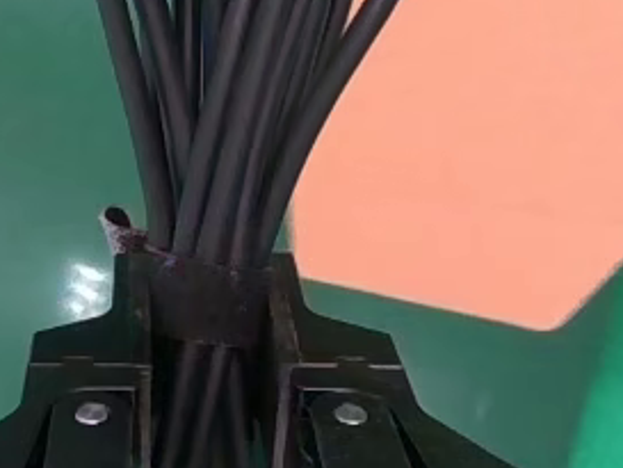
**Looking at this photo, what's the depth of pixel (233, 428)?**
15.0 cm

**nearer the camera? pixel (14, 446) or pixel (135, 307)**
pixel (14, 446)

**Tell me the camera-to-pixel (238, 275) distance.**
14.7 cm

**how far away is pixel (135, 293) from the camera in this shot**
14.7 cm

